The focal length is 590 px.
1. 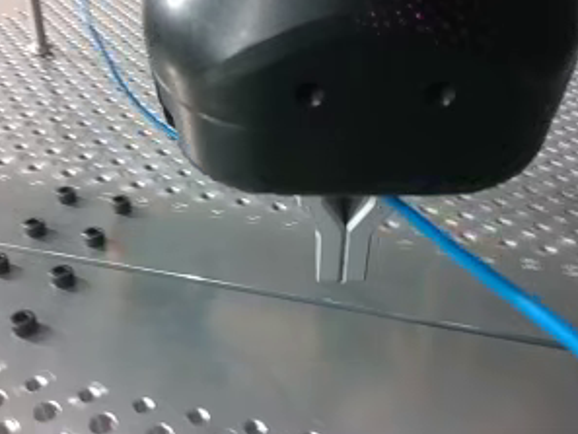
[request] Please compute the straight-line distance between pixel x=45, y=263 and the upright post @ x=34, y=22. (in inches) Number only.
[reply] 11.1
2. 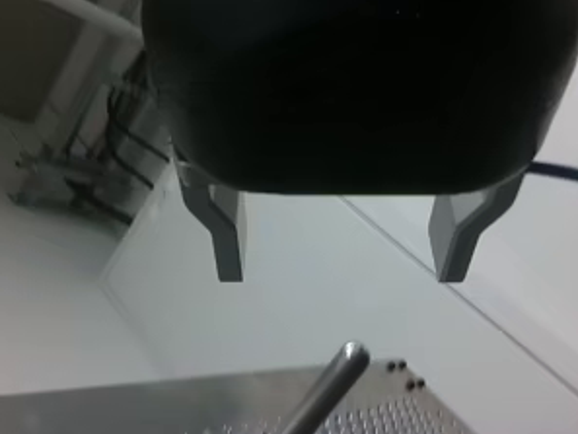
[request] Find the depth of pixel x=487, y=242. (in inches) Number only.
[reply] 53.9
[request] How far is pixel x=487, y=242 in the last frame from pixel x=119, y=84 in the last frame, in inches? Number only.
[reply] 48.1
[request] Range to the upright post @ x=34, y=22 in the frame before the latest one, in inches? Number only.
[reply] 18.6
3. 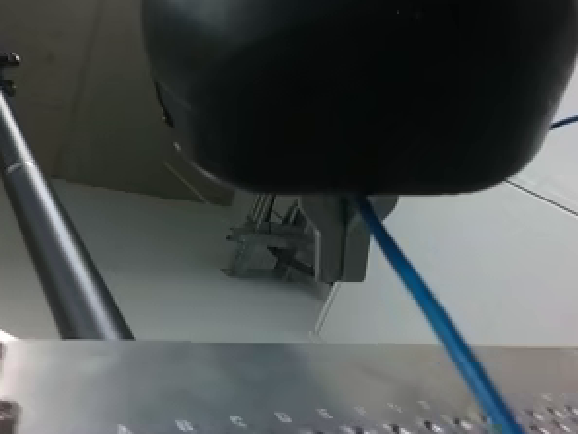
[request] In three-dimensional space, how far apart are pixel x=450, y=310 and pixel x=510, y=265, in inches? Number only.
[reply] 7.5
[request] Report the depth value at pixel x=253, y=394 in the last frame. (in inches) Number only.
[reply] 8.7
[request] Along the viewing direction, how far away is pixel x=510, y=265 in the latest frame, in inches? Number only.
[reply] 50.6
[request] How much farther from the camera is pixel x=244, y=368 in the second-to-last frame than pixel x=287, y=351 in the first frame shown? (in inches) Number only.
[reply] 46.2
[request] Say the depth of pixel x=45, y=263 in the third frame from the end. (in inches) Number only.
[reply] 10.6
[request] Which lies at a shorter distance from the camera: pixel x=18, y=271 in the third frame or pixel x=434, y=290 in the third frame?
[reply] pixel x=434, y=290 in the third frame
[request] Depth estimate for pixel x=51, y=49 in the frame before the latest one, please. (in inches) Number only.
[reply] 93.9
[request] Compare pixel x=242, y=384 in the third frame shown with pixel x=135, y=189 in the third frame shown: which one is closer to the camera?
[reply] pixel x=242, y=384 in the third frame shown
